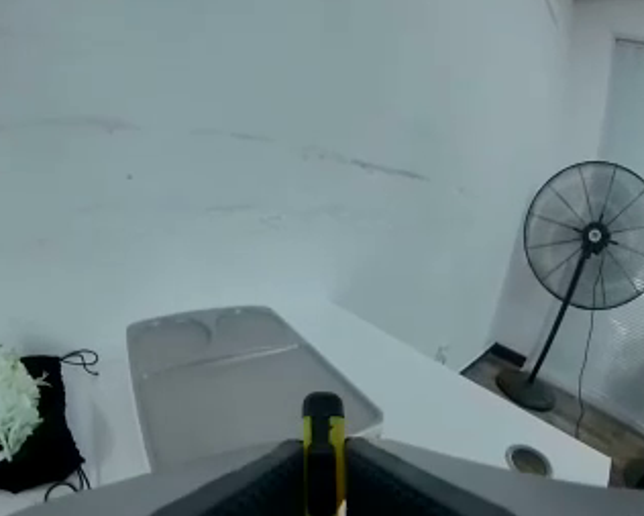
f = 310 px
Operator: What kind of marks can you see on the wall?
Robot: The white wall has dark, streaky scuff marks running across it.
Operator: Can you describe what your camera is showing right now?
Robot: I see a white table against a scuffed white wall, with a grey divided tray and a black drawstring pouch on it, a yellow-and-black object between my gripper fingers, and a black fan standing on the floor to the right.
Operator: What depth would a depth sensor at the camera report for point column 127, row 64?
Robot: 0.315 meters
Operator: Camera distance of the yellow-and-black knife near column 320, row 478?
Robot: 0.087 meters
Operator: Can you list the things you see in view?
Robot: I see a grey divided tray, a black drawstring pouch, something pale and frilly, a white table, a yellow-and-black object in my gripper, and a black fan.
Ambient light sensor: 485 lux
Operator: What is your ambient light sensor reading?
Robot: 485 lux
